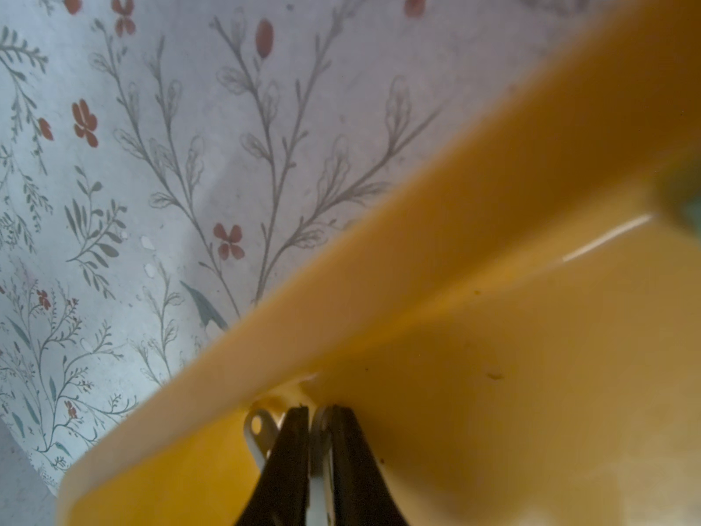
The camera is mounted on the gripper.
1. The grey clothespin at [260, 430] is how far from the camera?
Approx. 10.3 centimetres.
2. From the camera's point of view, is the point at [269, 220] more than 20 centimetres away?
No.
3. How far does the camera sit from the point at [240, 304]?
Approx. 10.9 centimetres.
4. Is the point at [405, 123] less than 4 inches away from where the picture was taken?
Yes.
